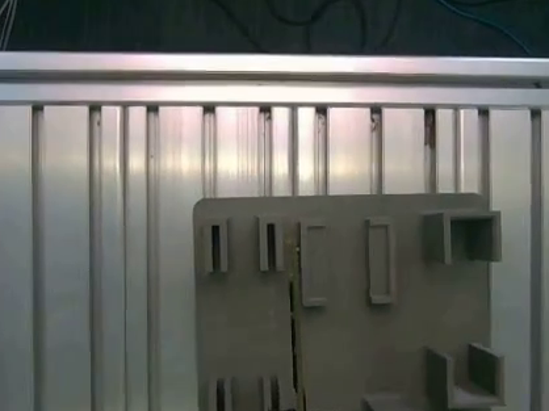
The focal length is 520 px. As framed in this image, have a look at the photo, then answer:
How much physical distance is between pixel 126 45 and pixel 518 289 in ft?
3.379

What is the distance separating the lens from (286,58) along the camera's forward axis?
14.80 inches

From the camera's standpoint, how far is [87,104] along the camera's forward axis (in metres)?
0.368

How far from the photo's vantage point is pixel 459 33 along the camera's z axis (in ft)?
4.052

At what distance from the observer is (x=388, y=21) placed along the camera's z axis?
122.1 cm

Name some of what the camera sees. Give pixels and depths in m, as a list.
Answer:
- ribbed aluminium table [47,306]: 0.356 m
- matte grey fixture plate [401,346]: 0.363 m

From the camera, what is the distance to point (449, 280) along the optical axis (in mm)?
368

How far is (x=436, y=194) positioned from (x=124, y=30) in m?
0.995

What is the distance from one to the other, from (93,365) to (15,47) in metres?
1.029

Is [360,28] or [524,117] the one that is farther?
[360,28]

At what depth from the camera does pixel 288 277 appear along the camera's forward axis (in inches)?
14.06

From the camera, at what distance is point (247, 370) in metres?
0.355

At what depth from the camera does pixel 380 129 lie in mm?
383

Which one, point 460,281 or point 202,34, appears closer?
point 460,281

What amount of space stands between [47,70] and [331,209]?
21.9cm

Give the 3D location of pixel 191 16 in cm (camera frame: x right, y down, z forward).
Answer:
(-18.7, -42.2, 118.4)

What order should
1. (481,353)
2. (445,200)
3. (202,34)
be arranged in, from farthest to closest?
(202,34), (445,200), (481,353)

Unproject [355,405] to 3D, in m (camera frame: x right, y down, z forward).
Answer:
(0.057, 0.140, 0.359)
